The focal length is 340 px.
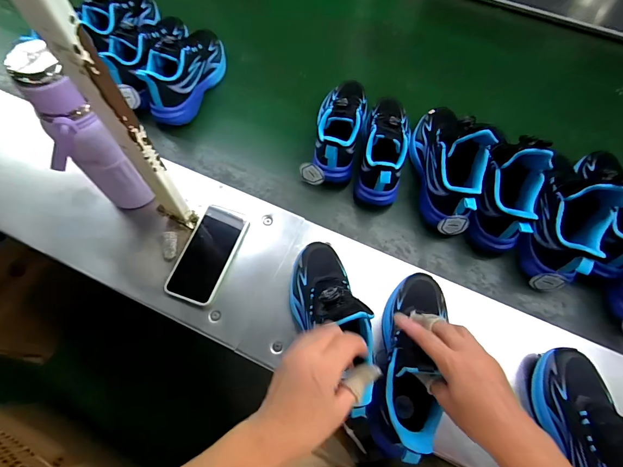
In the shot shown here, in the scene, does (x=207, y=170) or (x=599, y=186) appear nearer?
(x=599, y=186)

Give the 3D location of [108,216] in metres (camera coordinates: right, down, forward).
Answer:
(-0.350, -0.030, 0.589)

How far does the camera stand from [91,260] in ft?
1.832

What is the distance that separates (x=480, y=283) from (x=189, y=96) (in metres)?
0.639

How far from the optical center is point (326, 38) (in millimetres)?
1029

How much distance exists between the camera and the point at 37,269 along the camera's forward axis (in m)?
0.893

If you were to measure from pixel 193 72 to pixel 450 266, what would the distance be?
598mm

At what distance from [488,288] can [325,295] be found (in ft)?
1.069

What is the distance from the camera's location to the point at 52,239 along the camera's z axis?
562mm

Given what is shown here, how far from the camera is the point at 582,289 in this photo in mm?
543

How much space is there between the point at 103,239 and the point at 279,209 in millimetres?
301

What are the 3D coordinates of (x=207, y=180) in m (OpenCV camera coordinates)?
(-0.184, -0.094, 0.604)

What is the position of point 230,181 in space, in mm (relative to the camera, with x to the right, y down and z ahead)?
(-151, -98, 637)

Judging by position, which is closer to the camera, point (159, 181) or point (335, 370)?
point (335, 370)

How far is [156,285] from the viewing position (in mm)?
529

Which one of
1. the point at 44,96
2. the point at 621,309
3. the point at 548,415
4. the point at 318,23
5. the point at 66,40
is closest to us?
the point at 66,40

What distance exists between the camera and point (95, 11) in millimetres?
677

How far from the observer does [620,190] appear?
450mm

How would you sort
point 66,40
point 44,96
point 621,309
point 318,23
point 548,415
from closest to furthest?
point 66,40
point 44,96
point 548,415
point 621,309
point 318,23

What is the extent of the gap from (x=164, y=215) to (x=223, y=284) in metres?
0.166

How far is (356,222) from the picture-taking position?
0.614 metres

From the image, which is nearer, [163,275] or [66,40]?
[66,40]

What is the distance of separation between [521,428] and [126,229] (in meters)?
0.605
